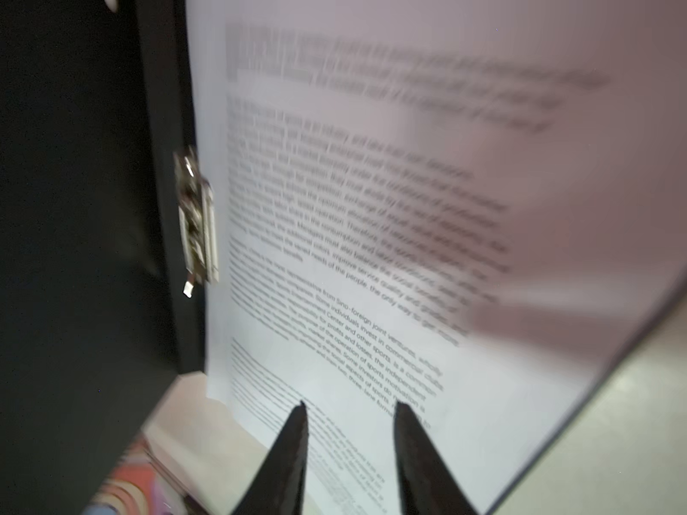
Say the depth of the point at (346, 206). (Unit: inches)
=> 5.0 in
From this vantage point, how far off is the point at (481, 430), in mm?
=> 124 mm
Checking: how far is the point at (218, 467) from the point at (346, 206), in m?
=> 0.388 m
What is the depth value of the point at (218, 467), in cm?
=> 36.2 cm
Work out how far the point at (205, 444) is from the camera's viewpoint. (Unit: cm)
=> 36.8 cm
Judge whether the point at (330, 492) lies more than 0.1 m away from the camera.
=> Yes
